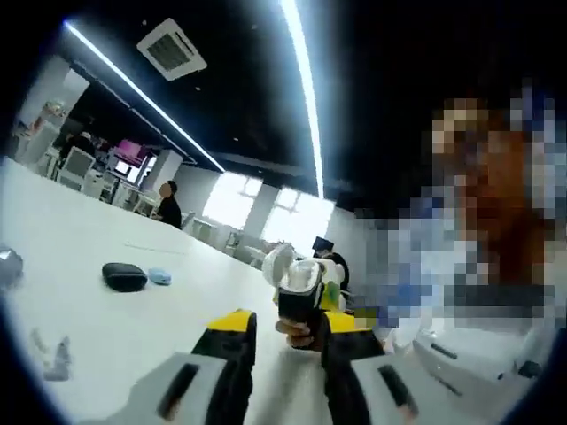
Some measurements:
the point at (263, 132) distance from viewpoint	298.6 cm
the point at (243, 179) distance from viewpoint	538.4 cm
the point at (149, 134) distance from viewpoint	399.8 cm
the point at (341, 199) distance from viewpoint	447.4 cm
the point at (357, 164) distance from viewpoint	297.0 cm
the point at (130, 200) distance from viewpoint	371.2 cm
